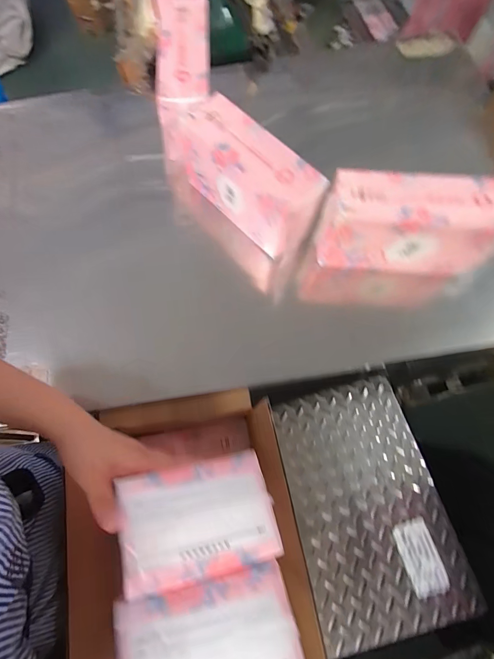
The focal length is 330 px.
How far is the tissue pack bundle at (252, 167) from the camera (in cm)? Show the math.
Edge pixels: (180, 114), (307, 227)
Physical size ≈ 29.4 cm
Size in pixels = sqrt((307 - 180)^2 + (227 - 114)^2) = 170 px
Distance from the camera = focal length * physical size / size in pixels = 330 * 29.4 / 170 = 57.1 cm
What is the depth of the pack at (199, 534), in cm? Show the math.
Edge pixels: (119, 543), (273, 508)
Physical size ≈ 13.3 cm
Size in pixels = sqrt((273 - 119)^2 + (543 - 508)^2) = 158 px
Distance from the camera = focal length * physical size / size in pixels = 330 * 13.3 / 158 = 27.8 cm
